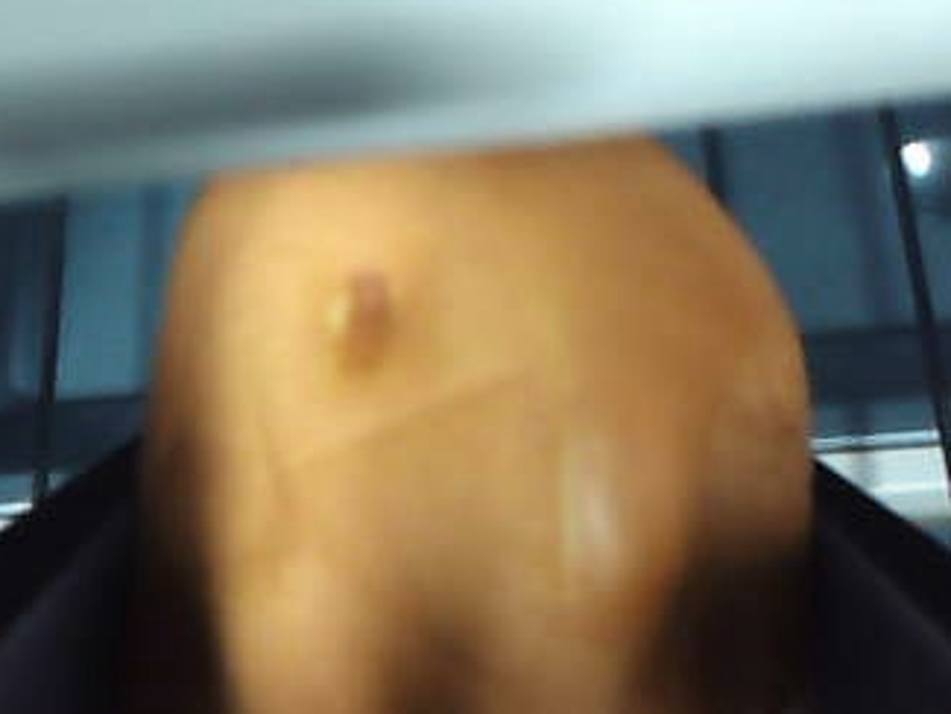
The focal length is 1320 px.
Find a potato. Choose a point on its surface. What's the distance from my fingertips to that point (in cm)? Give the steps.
Where the fingertips would meet: pixel (475, 467), depth ≈ 13.4 cm
Potato: pixel (475, 449), depth ≈ 9.5 cm
Forward = object depth - fingertip depth = 9.5 - 13.4 = -3.9 cm
Right of the fingertips ≈ 0.0 cm
Down from the fingertips ≈ -0.9 cm
Distance = √(forward² + right² + down²) = √((-3.9)² + 0.0² + (-0.9)²) = 4.0 cm
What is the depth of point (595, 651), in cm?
9.4
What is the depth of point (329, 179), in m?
0.102
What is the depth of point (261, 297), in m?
0.101
